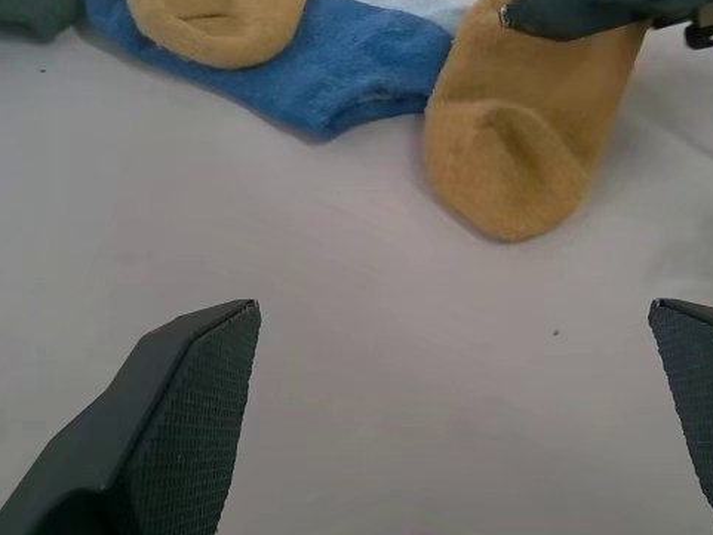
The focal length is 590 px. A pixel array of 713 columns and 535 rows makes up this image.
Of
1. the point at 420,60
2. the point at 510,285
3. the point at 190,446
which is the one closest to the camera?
the point at 190,446

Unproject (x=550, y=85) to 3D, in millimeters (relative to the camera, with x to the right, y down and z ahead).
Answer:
(76, -72, 225)

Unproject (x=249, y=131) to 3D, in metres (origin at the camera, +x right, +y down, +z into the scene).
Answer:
(-0.040, -0.052, 0.226)

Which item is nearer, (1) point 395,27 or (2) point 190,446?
(2) point 190,446

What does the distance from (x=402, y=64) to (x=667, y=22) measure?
4.08 inches

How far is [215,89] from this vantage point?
24.1 centimetres

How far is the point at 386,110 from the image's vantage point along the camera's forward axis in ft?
0.78

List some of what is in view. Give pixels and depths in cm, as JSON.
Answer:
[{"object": "mustard sock", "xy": [521, 141], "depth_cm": 21.8}]

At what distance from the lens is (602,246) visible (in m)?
0.20

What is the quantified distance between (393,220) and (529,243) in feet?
0.16

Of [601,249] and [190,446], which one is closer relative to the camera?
[190,446]

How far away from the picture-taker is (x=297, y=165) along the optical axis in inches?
8.53

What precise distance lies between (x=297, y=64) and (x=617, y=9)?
12.2 cm

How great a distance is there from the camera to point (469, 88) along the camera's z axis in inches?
8.94

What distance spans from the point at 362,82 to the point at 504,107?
56 mm

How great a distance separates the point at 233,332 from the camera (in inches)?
3.63

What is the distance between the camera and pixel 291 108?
22.7cm

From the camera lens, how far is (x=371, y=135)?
23.1 cm
